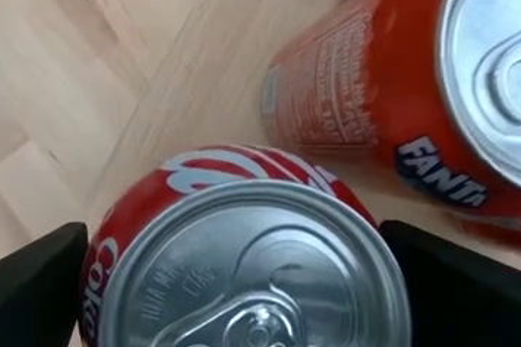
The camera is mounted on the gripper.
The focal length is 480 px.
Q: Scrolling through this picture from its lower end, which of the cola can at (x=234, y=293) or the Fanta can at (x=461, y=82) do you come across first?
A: the cola can
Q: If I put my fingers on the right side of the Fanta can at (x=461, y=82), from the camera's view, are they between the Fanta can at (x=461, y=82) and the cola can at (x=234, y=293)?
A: no
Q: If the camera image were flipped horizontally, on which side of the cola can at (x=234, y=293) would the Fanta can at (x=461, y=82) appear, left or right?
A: left
